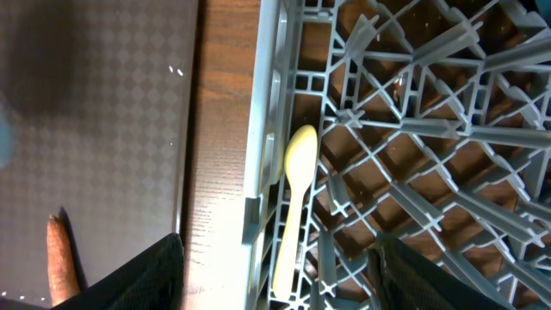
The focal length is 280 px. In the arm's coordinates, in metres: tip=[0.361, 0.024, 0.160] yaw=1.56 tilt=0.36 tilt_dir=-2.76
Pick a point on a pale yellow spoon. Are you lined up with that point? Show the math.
Pale yellow spoon: pixel (301, 151)
Spot straight below the gripper: (297, 182)
Error right in the image ≈ 0.004 m
Error up in the image ≈ 0.024 m
Image right, in the arm's axes = (cos(yaw), sin(yaw)) = (cos(1.56), sin(1.56)) = (0.011, 1.000)
Image up, in the arm's axes = (-sin(yaw), cos(yaw)) = (-1.000, 0.011)
Move = error right × image right + error up × image up = 0.004 × (0.011, 1.000) + 0.024 × (-1.000, 0.011) = (-0.024, 0.004) m
Target = tip + move = (0.361, 0.024) + (-0.024, 0.004) = (0.337, 0.028) m
Length of the move = √((-0.024)² + 0.004²) = 0.024 m
Lined up (within 0.02 m)? 0.024 ≥ 0.02, so no
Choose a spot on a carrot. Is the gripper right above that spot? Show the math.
Carrot: pixel (64, 288)
Spot straight below the gripper: (297, 182)
Error right in the image ≈ -0.251 m
Error up in the image ≈ -0.131 m
Image right, in the arm's axes = (cos(yaw), sin(yaw)) = (cos(1.56), sin(1.56)) = (0.011, 1.000)
Image up, in the arm's axes = (-sin(yaw), cos(yaw)) = (-1.000, 0.011)
Move = error right × image right + error up × image up = -0.251 × (0.011, 1.000) + (-0.131) × (-1.000, 0.011) = (0.128, -0.252) m
Target = tip + move = (0.361, 0.024) + (0.128, -0.252) = (0.489, -0.228) m
Length of the move = √(0.128² + (-0.252)²) = 0.283 m
Lined up (within 0.02 m)? 0.283 ≥ 0.02, so no
